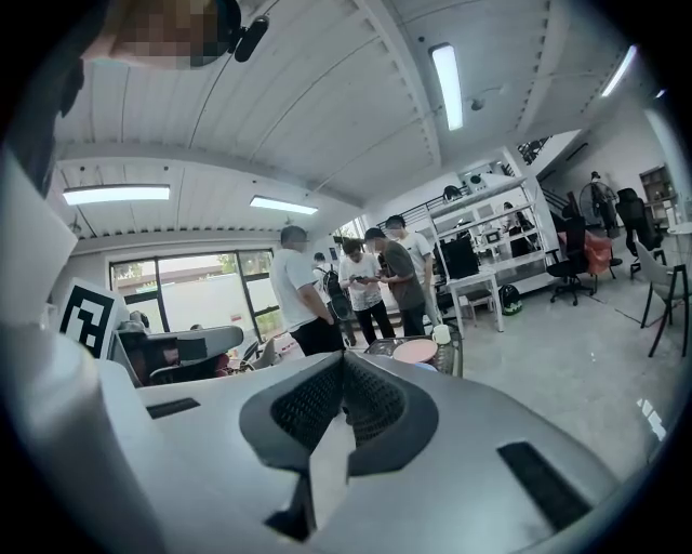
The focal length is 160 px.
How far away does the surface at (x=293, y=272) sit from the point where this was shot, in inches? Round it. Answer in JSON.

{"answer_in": 43}

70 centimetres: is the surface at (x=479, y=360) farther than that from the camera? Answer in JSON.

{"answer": true}

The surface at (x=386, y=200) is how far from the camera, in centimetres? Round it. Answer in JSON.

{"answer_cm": 341}

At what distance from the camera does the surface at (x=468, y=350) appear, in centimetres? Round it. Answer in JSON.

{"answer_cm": 146}

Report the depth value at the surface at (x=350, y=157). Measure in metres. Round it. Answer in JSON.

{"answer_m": 2.11}

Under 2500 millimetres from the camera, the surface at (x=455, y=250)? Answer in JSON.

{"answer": true}

